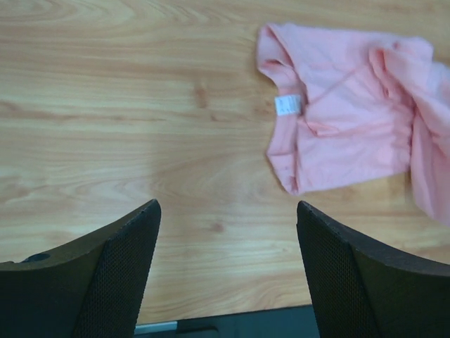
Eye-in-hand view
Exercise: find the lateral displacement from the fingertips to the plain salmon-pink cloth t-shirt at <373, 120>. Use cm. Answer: My estimate is 21.2 cm to the right.
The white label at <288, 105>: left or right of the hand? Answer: Right, judging by the image.
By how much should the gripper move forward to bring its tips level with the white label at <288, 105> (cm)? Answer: Close to 22.7 cm.
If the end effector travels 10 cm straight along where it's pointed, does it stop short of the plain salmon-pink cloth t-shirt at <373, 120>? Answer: yes
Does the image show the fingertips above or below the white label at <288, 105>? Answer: In the image, the fingertips are below the white label at <288, 105>.
